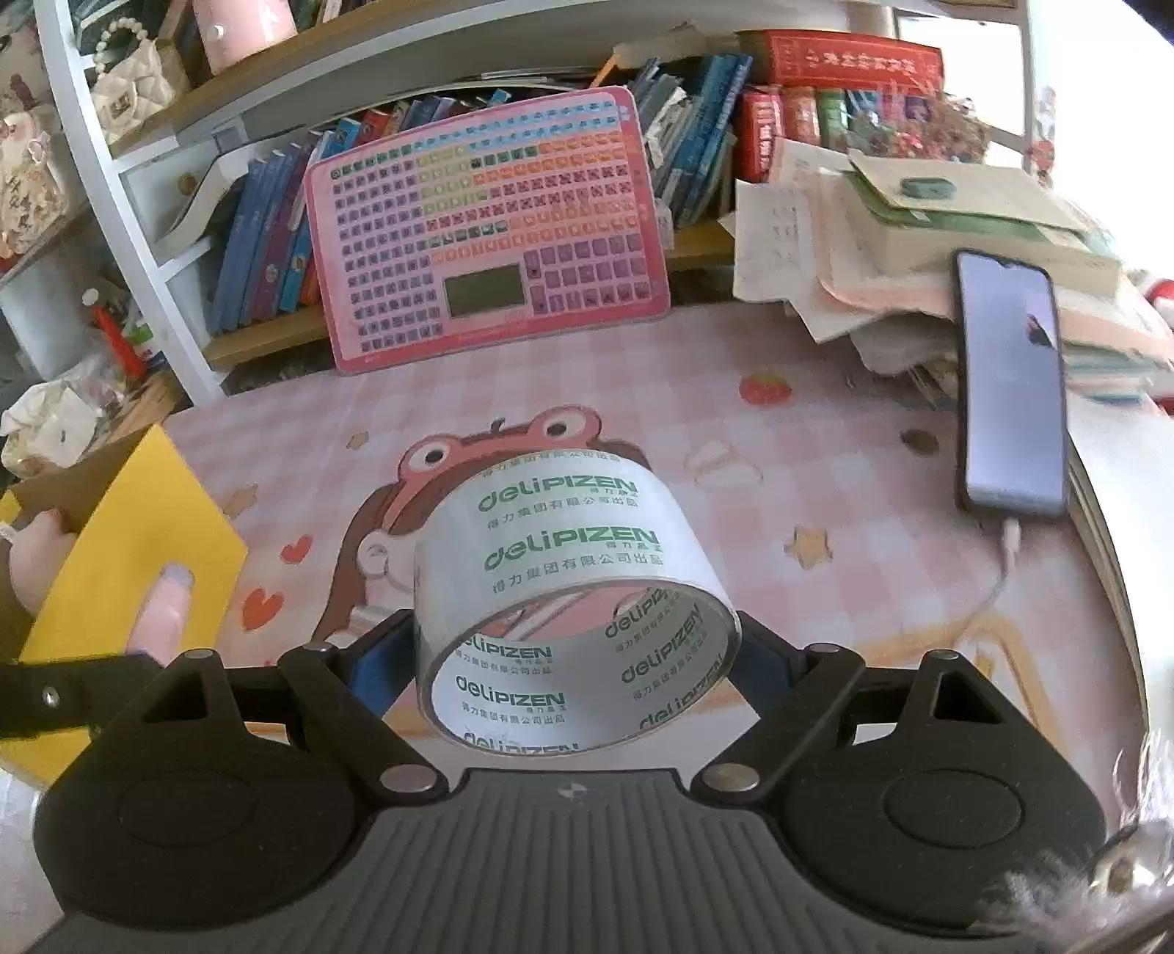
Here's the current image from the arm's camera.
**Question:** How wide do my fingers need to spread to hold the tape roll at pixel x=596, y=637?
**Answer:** 6.4 cm

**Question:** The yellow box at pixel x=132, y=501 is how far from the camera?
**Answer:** 23.3 cm

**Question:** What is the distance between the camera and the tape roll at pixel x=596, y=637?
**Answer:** 14.8 cm

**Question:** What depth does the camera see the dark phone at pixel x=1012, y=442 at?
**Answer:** 22.4 cm

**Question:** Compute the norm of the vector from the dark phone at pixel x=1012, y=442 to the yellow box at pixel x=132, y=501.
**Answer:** 48.4 cm

